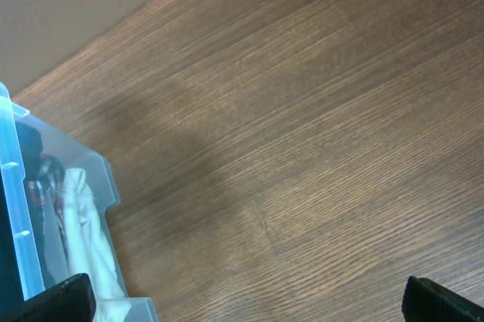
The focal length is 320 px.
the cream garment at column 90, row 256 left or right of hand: left
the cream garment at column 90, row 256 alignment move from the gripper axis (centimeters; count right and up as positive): [-14.4, -11.0]
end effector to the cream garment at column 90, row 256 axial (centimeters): 14.8
